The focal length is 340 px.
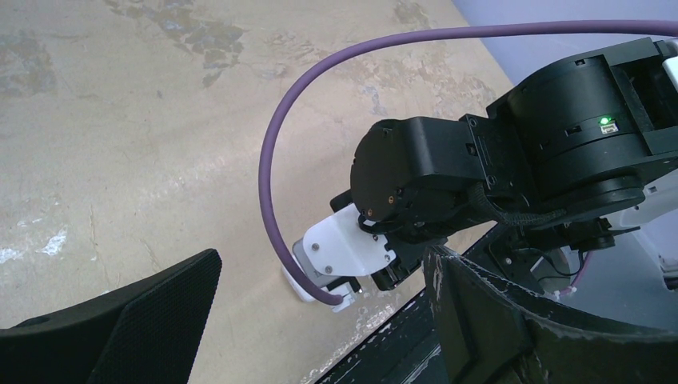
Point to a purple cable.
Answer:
[265,160]

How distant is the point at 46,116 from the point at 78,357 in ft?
1.284

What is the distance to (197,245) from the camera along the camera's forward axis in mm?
360

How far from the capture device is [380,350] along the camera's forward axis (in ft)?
1.295

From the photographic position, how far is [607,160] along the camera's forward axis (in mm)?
167

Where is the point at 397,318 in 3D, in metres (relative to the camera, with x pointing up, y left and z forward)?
(-0.151, -0.065, 0.417)

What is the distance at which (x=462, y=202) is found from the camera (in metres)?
0.206

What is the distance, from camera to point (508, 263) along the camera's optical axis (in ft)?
1.716

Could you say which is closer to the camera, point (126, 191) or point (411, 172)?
point (411, 172)

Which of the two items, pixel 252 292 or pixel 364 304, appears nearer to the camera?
pixel 252 292

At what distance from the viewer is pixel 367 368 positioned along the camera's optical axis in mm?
381

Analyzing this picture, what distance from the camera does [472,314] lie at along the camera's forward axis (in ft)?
0.340

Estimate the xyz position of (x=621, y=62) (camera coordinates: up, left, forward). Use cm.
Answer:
(6.8, -14.4, 17.6)

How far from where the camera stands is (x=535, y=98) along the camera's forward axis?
19.0cm

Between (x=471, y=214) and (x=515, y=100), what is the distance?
7.5 centimetres

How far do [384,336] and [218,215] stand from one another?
0.773 ft

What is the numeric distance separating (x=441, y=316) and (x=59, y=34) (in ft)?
1.611

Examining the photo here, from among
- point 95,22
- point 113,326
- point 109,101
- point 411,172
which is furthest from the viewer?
point 95,22
